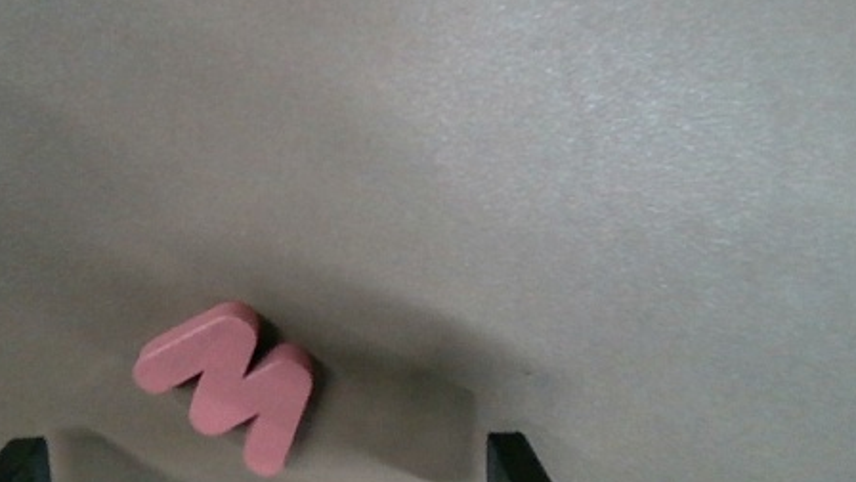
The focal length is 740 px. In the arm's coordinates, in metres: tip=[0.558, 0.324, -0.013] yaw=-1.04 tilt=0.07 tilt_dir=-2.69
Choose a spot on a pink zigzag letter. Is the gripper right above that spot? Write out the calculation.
Pink zigzag letter: pixel (211, 349)
Going straight down, the gripper lands at: (270, 444)
Gap right in the picture ≈ -0.010 m
Gap up in the picture ≈ 0.031 m
Picture right, in the arm's axes = (cos(yaw), sin(yaw)) = (cos(-1.04), sin(-1.04)) = (0.506, -0.862)
Picture up, in the arm's axes = (-sin(yaw), cos(yaw)) = (0.862, 0.506)
Move = gap right × picture right + gap up × picture up = -0.010 × (0.506, -0.862) + 0.031 × (0.862, 0.506) = (0.022, 0.024) m
New position = tip + move = (0.558, 0.324) + (0.022, 0.024) = (0.580, 0.348) m
Length of the move = √(0.022² + 0.024²) = 0.033 m
Lined up (within 0.02 m)? 0.033 ≥ 0.02, so no
